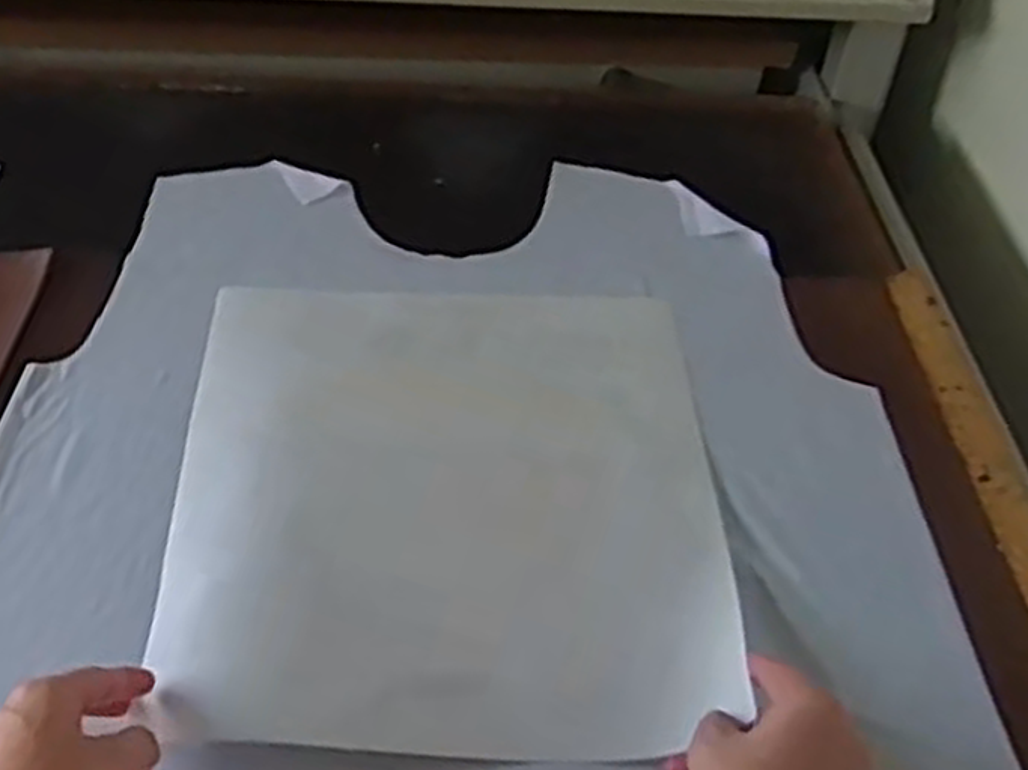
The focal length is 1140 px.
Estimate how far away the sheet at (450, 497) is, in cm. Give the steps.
Endpoints: (144, 651), (748, 651)
Actual span: about 35.5 cm
Apparent span = 748 - 144 = 604 px
Distance from the camera = focal length * actual span / apparent span = 1140 * 35.5 / 604 = 67.0 cm
